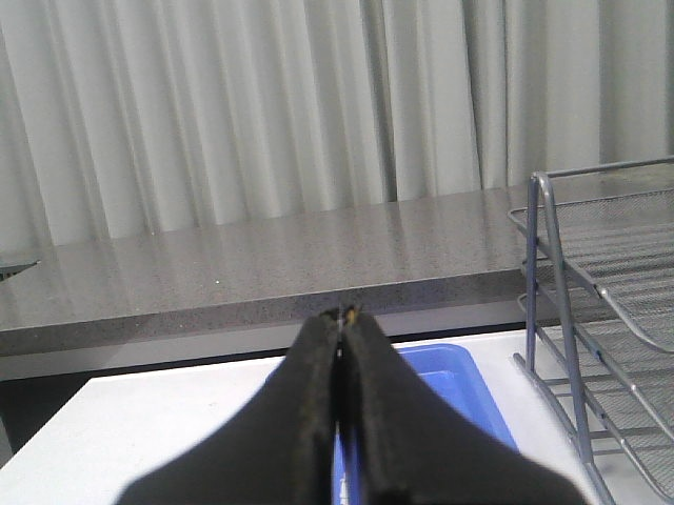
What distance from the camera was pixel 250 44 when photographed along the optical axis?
122.0 centimetres

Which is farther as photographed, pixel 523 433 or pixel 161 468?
pixel 523 433

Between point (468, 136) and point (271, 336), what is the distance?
74.1cm

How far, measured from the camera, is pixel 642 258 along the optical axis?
54.8 cm

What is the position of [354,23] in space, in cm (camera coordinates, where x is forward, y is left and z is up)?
(121.1, -3.8, 48.0)

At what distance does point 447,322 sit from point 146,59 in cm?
97.9

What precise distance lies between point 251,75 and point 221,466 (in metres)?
1.257

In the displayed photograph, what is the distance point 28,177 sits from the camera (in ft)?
4.557

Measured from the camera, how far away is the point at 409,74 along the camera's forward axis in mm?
1252

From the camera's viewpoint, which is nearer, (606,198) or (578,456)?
(578,456)

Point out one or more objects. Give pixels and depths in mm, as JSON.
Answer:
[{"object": "blue tray", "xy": [474, 390], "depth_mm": 574}]

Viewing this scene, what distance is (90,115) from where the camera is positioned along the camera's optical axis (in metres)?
1.300

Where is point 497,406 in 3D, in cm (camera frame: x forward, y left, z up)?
(53.9, -16.5, -18.4)

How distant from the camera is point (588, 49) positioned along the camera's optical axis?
1197mm

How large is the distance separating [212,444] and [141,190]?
4.617ft

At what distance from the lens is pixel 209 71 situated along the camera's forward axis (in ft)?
4.186

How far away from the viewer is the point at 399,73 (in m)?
1.242

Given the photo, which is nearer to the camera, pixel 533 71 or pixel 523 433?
pixel 523 433
